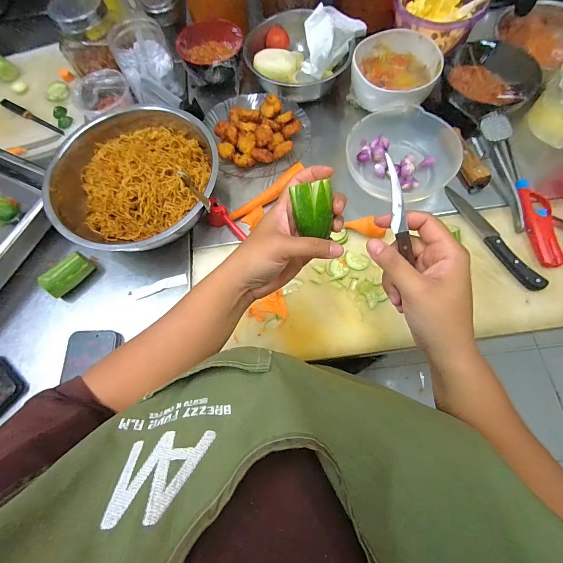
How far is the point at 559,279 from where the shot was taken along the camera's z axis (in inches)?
17.56

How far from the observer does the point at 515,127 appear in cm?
58.1

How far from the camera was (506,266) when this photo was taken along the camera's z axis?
455mm

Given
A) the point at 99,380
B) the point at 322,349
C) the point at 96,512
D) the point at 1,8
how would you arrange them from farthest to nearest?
the point at 1,8 → the point at 322,349 → the point at 99,380 → the point at 96,512

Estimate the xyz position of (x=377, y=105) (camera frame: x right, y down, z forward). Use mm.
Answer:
(172, -314, 549)

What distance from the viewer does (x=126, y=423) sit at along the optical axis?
7.66 inches

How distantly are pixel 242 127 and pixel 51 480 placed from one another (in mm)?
537

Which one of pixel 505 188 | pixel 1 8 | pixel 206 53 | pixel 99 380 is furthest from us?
pixel 1 8

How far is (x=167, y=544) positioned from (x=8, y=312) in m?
0.52

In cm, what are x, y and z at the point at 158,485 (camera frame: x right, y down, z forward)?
(-6.4, 10.6, 15.9)

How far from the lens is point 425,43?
0.55 metres

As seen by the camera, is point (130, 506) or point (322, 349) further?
point (322, 349)

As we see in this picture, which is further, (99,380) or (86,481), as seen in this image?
(99,380)

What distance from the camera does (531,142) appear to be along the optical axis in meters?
0.56

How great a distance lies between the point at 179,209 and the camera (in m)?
0.49

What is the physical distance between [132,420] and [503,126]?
62.6 centimetres

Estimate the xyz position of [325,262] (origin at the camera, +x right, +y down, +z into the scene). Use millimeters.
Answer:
(70, -30, 484)

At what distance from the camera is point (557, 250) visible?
453 millimetres

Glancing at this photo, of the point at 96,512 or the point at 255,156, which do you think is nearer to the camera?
the point at 96,512

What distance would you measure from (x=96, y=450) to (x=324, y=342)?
1.035 ft

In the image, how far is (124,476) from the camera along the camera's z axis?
165mm

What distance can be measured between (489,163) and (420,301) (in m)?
0.42

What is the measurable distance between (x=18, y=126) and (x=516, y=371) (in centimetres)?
183.6
